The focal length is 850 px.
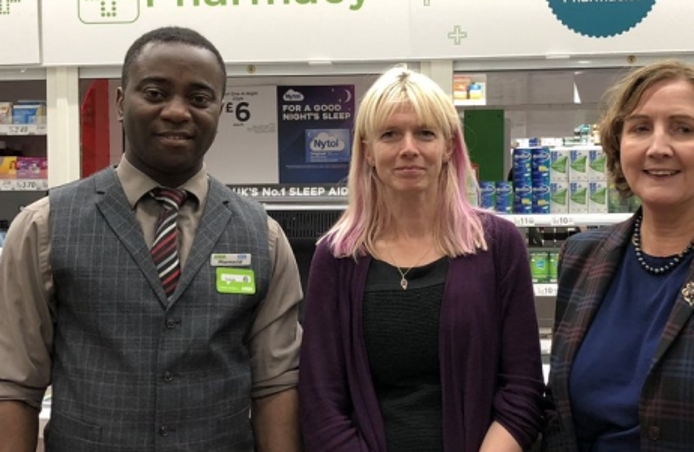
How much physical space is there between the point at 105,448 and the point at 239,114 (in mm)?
3012

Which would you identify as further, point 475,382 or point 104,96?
point 104,96

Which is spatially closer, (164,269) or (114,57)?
(164,269)

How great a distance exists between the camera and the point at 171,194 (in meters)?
1.59

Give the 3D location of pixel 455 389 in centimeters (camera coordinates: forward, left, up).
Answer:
(145, -19, -28)

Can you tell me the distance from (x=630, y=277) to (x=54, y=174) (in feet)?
10.4

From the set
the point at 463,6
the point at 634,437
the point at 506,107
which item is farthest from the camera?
the point at 506,107

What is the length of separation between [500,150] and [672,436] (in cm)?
304

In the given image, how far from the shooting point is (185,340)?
146cm

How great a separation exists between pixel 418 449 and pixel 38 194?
13.4ft

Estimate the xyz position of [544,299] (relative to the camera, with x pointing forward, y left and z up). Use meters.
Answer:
(4.21, -0.99, -0.37)

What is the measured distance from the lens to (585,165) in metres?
3.91

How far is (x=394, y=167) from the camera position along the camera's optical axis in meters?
1.52

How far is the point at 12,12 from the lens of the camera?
396 cm

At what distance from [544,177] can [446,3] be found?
920mm

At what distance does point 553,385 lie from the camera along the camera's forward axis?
1463 mm

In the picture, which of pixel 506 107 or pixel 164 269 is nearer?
pixel 164 269

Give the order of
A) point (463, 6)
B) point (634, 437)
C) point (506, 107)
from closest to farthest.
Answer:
point (634, 437) → point (463, 6) → point (506, 107)

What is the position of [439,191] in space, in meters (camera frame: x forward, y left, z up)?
(1.58, -0.17, 0.06)

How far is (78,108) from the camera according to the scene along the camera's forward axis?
4.04 meters

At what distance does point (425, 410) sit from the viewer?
148 cm

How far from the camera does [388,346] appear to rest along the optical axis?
58.3 inches

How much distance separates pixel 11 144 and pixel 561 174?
2.97m
